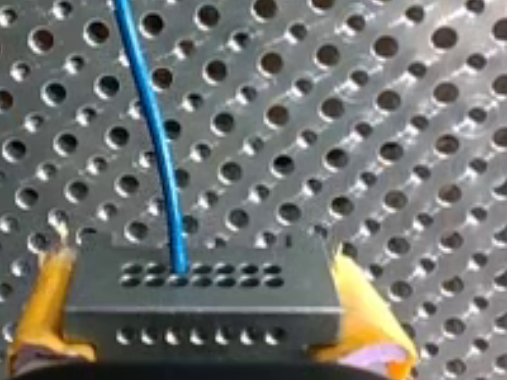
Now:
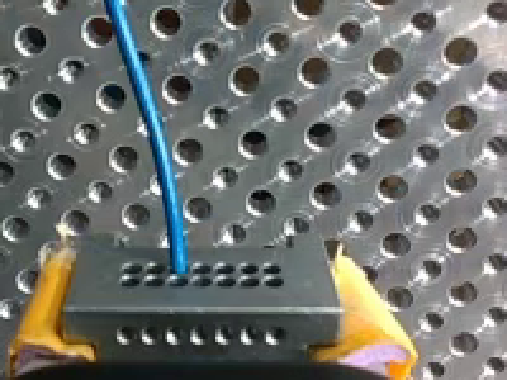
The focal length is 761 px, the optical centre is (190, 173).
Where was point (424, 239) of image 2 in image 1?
[421, 241]
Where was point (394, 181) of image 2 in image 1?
[395, 194]
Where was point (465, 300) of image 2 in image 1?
[454, 291]
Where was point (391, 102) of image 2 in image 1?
[393, 131]
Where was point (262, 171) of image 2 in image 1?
[290, 187]
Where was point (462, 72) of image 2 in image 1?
[449, 107]
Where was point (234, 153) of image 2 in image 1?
[268, 173]
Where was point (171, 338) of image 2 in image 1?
moved
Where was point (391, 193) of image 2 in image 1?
[394, 204]
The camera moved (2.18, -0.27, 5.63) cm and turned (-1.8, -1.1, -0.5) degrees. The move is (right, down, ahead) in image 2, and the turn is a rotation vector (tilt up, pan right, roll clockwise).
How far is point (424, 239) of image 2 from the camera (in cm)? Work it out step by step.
Same point in image 1: (421, 241)
Lens distortion: small
Without the rotation = (421, 241) rotated by (1.8, 1.1, 0.5) degrees = (436, 219)
Disparity in y = 219 - 239 = -20 px
Pixels from centre = 219 - 173 = 46 px
Depth = (focal length · move down - pixels from centre · move ahead) / disparity = (761 · (-0.27) - 46 · 5.63) / (-20) = (-205.47 - 258.98) / (-20) = -464.45 / (-20) = 23.2 cm
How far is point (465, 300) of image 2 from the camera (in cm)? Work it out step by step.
Same point in image 1: (454, 291)
Lens distortion: small
Without the rotation = (454, 291) rotated by (1.8, 1.1, 0.5) degrees = (468, 270)
Disparity in y = 270 - 300 = -30 px
Pixels from centre = 270 - 173 = 97 px
Depth = (focal length · move down - pixels from centre · move ahead) / disparity = (761 · (-0.27) - 97 · 5.63) / (-30) = (-205.47 - 546.11) / (-30) = -751.58 / (-30) = 25.1 cm
